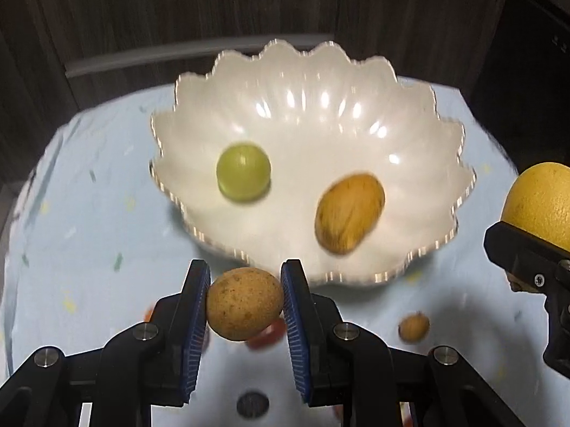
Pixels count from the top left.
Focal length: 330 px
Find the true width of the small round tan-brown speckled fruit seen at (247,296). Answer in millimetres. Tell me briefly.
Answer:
Around 27 mm, I'd say.
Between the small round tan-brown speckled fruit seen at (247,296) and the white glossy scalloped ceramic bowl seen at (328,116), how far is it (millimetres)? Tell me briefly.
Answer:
The distance is about 300 mm.
